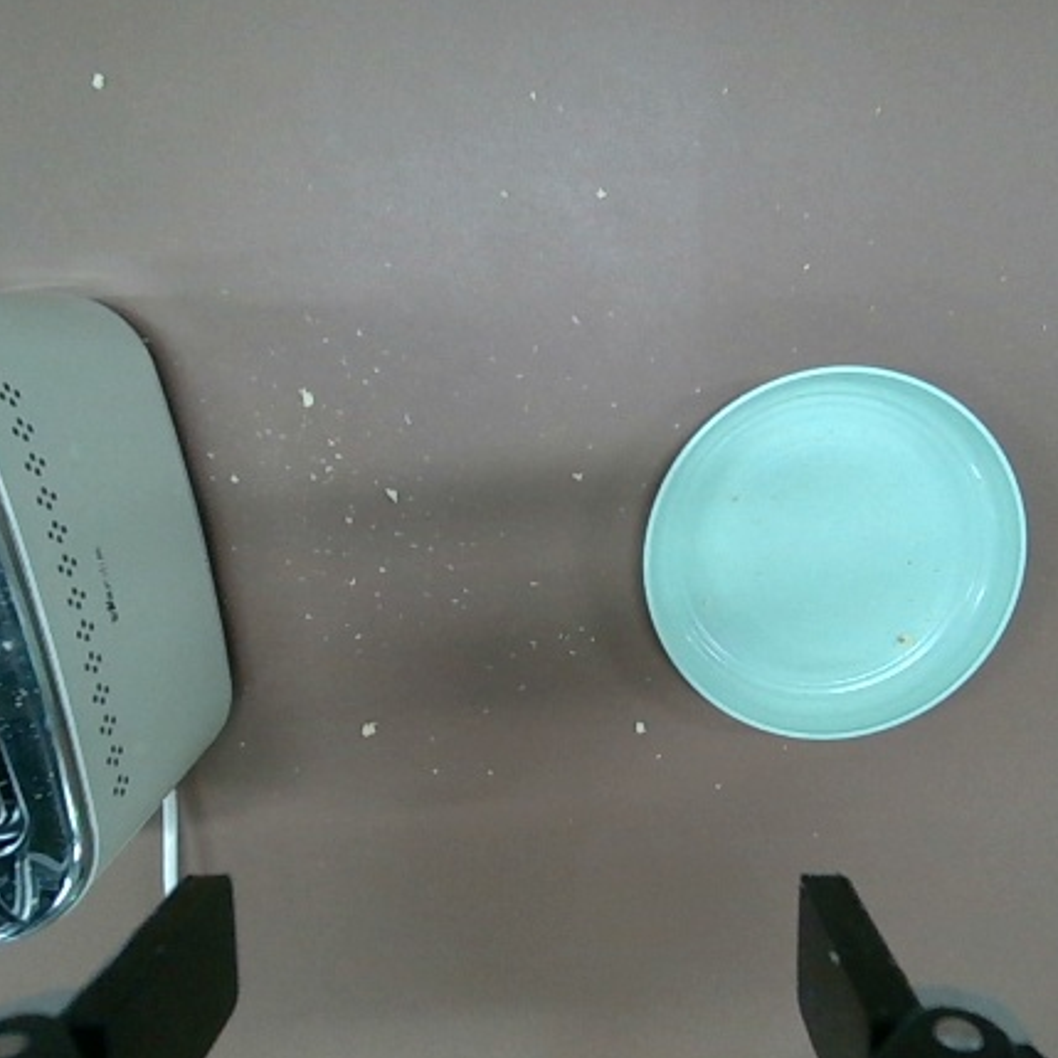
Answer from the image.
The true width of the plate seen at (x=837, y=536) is 19.9 centimeters.
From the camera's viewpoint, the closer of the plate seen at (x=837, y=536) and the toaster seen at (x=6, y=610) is the toaster.
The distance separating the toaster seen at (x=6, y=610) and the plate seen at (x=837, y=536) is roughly 38.1 centimeters.
